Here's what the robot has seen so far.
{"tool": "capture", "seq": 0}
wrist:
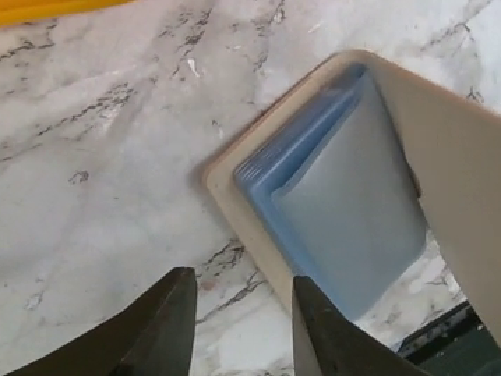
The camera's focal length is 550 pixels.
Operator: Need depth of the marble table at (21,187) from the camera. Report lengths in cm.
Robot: 16.5 cm
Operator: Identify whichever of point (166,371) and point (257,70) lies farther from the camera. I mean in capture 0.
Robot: Point (257,70)
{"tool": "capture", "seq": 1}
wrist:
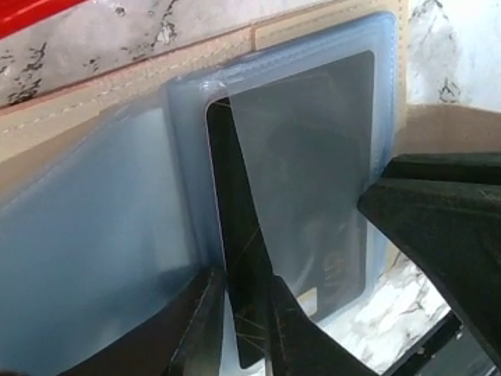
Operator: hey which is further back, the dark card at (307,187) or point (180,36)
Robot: The dark card at (307,187)
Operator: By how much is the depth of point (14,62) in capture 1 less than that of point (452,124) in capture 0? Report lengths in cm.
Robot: 8.3 cm
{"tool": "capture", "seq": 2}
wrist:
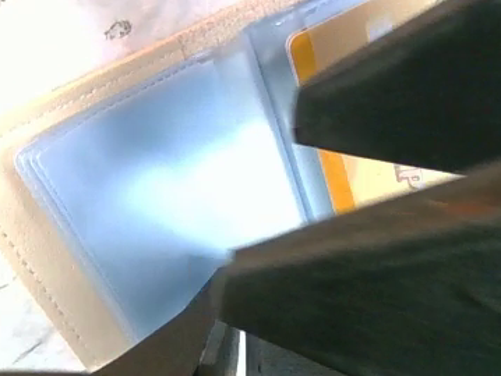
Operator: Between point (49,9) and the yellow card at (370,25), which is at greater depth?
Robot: The yellow card at (370,25)
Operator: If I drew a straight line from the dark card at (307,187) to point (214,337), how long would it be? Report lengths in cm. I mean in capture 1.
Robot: 5.1 cm
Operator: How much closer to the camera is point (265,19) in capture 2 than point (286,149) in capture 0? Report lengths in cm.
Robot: 5.6 cm
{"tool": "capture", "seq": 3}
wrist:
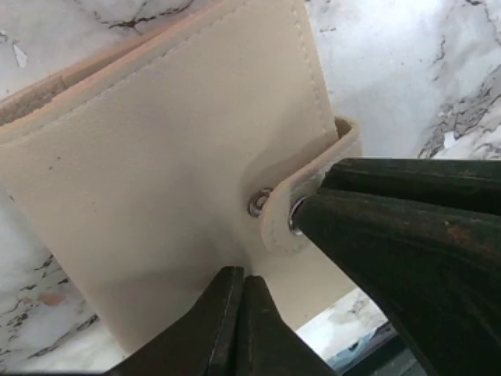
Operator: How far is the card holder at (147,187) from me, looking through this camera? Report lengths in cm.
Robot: 12.3 cm
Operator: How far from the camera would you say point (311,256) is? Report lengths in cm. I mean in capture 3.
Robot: 15.9 cm
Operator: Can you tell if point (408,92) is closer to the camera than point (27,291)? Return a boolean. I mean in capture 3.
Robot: False
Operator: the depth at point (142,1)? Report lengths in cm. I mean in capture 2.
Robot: 12.7 cm
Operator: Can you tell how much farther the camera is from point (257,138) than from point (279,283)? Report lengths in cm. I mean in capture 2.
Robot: 8.4 cm
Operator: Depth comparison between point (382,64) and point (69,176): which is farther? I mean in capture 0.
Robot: Point (382,64)
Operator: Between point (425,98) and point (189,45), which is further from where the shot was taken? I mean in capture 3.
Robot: Point (425,98)
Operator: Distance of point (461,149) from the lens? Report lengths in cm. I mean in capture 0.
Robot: 18.9 cm
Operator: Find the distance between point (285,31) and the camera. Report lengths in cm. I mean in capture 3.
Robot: 12.4 cm
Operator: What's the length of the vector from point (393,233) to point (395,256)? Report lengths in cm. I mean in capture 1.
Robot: 6.1 cm
